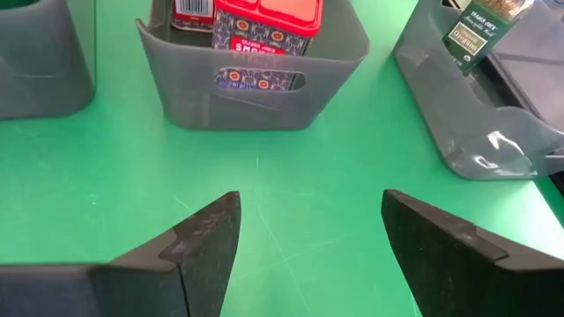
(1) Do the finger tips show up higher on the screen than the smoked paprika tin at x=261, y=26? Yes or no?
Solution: No.
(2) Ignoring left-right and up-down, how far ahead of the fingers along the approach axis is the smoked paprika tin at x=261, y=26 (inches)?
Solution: The smoked paprika tin at x=261, y=26: 4.3in.
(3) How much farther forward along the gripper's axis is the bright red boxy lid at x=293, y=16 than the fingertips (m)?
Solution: Roughly 0.108m.
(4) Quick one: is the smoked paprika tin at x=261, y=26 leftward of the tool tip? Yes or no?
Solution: yes
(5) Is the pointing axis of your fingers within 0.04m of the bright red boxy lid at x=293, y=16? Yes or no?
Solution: no
